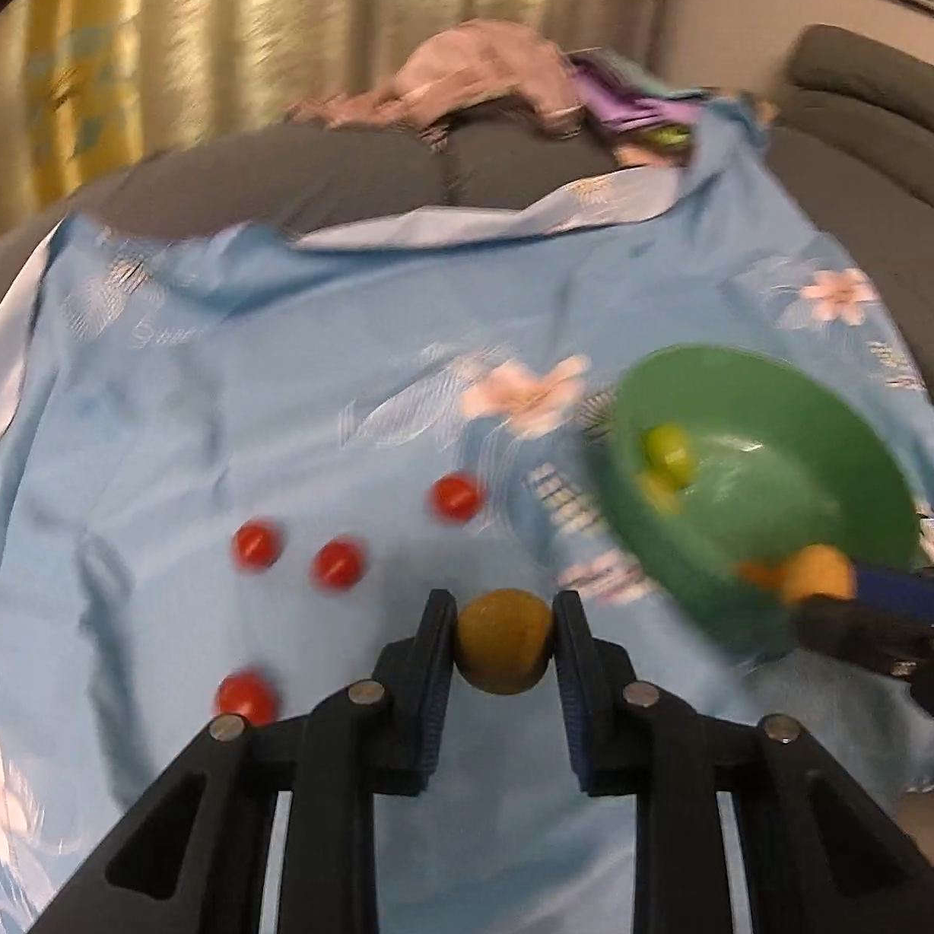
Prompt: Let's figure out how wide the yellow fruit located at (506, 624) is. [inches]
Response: about 0.8 inches

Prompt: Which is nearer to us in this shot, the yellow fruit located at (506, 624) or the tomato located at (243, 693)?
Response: the yellow fruit

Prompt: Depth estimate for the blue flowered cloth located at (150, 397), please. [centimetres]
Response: about 29.9 centimetres

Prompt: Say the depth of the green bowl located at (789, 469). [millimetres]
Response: about 303 millimetres

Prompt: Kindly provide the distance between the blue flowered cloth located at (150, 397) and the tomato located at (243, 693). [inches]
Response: about 10.9 inches

